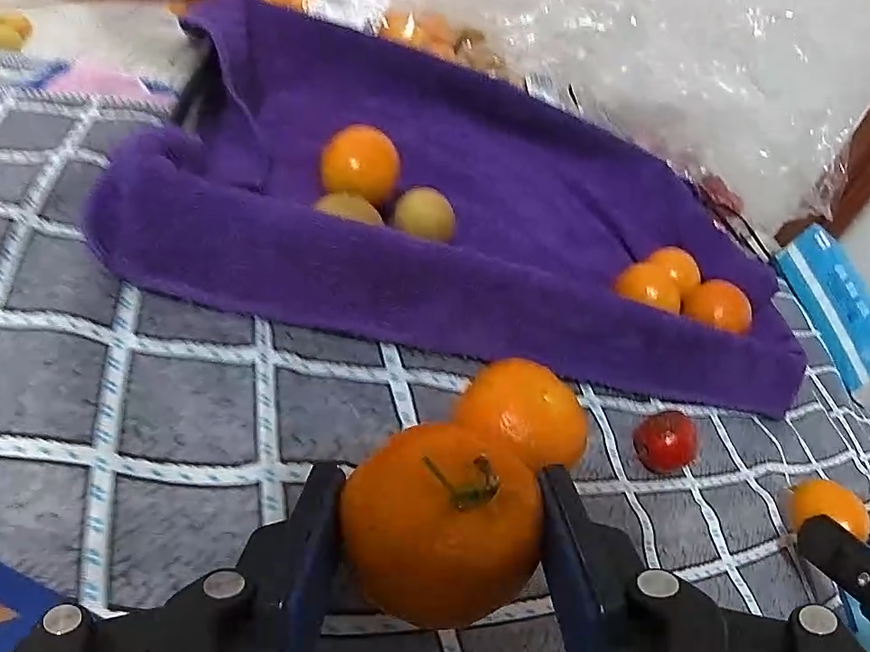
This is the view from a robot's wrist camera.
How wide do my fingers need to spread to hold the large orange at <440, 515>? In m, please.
0.038 m
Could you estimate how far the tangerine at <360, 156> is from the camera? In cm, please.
19.8 cm
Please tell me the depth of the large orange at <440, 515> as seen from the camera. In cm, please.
9.3 cm
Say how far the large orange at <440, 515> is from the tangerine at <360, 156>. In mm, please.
147 mm
